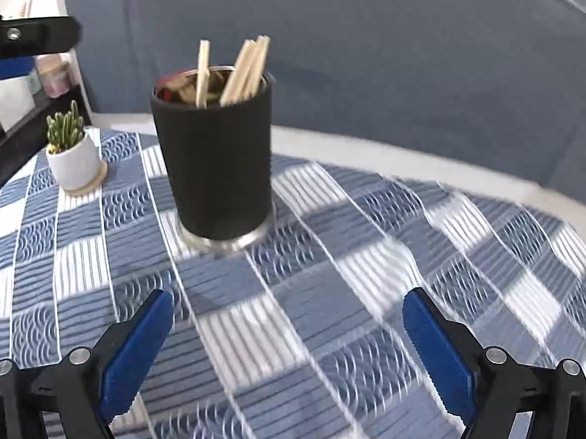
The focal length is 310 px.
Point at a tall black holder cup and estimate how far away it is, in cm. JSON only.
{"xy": [216, 150], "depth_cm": 23.7}
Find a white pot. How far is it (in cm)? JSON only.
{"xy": [75, 168], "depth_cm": 34.6}
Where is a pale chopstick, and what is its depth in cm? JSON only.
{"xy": [202, 78], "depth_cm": 27.3}
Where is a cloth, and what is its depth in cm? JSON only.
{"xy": [288, 400], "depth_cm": 20.9}
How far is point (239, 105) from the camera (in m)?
0.219
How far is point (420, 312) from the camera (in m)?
0.098
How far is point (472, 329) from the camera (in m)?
0.246
